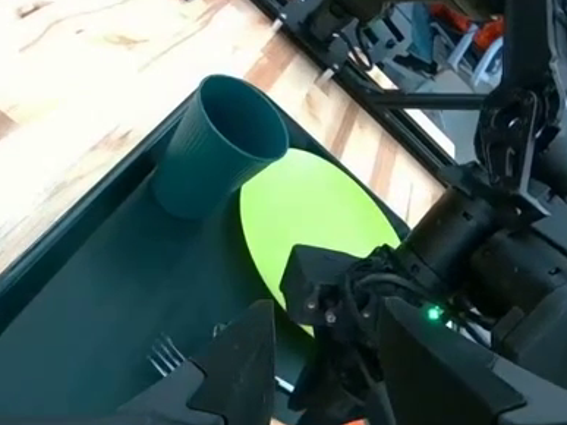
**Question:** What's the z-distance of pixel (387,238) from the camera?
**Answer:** Measured from the camera, pixel (387,238) is 0.582 meters away.

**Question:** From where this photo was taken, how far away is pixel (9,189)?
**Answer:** Along the camera's viewing axis, pixel (9,189) is 0.331 meters out.

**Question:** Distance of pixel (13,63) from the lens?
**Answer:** The distance between the lens and pixel (13,63) is 0.392 meters.

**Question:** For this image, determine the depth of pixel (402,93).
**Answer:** The distance from the camera to pixel (402,93) is 0.790 meters.

